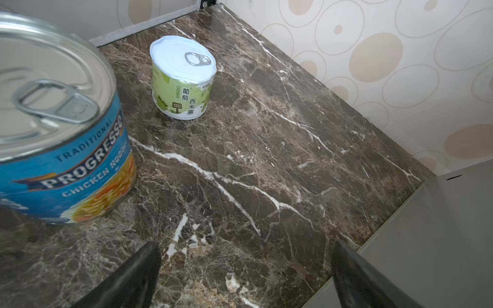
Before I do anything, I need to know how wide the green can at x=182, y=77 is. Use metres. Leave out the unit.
0.072
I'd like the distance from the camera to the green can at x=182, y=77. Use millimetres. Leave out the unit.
189
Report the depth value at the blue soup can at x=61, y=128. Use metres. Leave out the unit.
0.081
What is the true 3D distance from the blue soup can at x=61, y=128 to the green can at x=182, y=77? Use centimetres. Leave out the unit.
12.9
